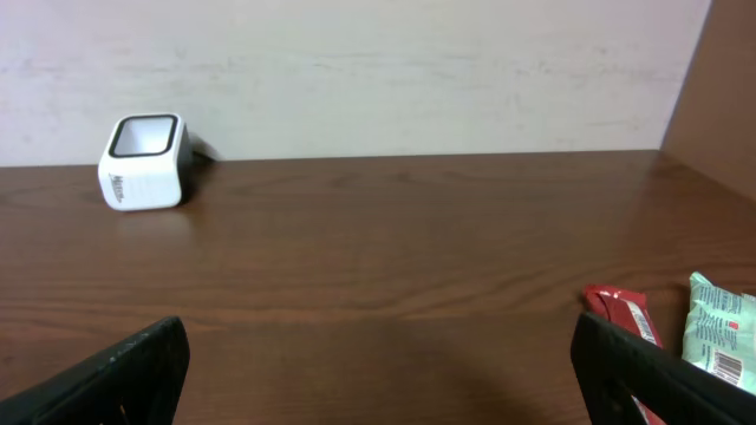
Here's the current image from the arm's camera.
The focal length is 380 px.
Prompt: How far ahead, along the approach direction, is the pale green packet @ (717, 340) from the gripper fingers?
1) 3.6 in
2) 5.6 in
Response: 2

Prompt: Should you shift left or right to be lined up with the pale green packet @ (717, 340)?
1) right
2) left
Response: 1

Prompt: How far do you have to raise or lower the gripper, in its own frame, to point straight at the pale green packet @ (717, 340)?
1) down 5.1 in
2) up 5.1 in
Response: 1

